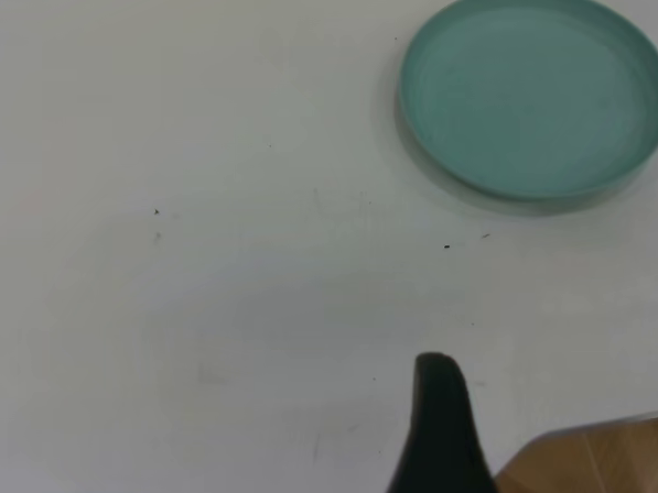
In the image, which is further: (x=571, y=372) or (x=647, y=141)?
(x=647, y=141)

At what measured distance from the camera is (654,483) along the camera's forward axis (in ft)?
1.302

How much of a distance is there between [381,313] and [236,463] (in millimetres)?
132

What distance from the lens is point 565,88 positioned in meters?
0.522

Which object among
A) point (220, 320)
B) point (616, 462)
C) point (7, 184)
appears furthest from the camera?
point (7, 184)

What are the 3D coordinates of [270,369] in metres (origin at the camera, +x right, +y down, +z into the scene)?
(-0.038, 0.080, 0.437)

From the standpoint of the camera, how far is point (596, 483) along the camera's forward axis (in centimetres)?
39.9

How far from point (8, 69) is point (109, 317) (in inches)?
9.87

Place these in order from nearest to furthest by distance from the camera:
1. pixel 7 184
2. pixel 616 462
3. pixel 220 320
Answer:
pixel 616 462 → pixel 220 320 → pixel 7 184

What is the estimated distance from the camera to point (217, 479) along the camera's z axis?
1.340ft

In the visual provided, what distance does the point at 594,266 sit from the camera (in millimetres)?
456

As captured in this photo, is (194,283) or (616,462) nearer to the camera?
(616,462)

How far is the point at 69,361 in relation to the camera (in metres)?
0.448

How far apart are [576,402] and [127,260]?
12.33 inches

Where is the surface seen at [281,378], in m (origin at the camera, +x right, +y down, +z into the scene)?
(-0.030, 0.085, 0.434)

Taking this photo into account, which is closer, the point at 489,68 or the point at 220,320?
the point at 220,320

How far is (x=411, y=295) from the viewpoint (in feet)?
1.490

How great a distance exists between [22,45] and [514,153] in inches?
16.35

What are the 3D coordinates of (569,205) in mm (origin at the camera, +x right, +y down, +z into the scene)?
(169, -29, 478)

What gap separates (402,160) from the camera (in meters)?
0.503

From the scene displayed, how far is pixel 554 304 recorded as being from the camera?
446 mm

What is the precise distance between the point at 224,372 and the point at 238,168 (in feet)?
0.516

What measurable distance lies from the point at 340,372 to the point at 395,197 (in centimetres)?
13.6
